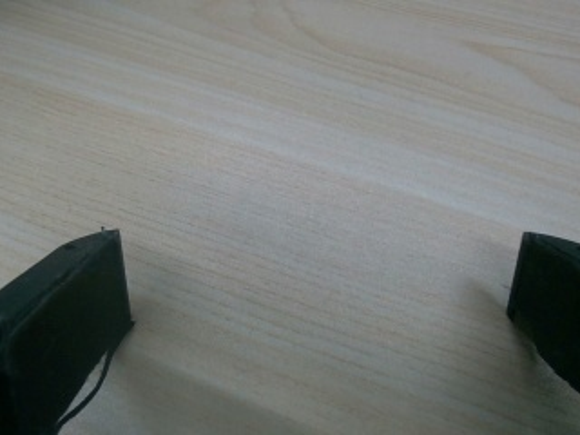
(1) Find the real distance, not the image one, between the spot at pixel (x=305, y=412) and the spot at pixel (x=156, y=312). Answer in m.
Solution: 0.042m
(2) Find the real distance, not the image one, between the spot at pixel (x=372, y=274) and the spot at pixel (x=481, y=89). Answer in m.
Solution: 0.077m
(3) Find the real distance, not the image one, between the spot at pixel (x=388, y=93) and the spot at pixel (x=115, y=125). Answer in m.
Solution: 0.088m
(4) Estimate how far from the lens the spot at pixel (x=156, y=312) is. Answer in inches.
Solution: 3.8in
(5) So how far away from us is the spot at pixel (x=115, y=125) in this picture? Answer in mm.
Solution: 122mm
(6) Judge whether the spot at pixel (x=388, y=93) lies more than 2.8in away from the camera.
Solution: yep
